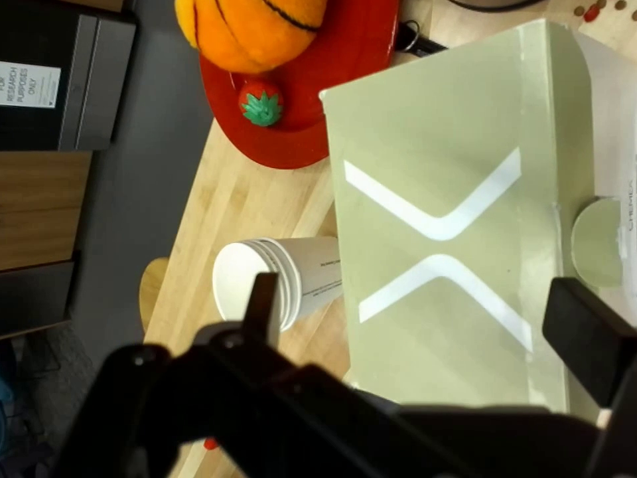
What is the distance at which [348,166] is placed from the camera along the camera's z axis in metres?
0.232

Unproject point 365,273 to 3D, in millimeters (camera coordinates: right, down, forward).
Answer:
(23, 17, 235)

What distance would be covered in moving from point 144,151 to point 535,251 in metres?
2.630

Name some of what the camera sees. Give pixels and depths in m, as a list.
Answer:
- paper cups [237, 283]: 0.390 m

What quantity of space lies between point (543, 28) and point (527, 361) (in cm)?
11.9

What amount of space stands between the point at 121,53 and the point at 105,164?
686 millimetres

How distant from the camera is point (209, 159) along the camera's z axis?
1.926ft

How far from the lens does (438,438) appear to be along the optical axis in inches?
3.32

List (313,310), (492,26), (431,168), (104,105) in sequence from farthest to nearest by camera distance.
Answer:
(104,105) → (313,310) → (492,26) → (431,168)

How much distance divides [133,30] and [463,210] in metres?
2.679

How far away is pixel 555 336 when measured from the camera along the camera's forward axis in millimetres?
153

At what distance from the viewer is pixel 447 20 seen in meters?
0.354

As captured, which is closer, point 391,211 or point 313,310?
point 391,211

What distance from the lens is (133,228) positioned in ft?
9.039

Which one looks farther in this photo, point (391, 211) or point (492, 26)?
point (492, 26)

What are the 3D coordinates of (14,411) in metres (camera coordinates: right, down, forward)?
(-3.115, 1.777, 5.052)

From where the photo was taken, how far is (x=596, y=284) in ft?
0.557

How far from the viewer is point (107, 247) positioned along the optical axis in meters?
3.016
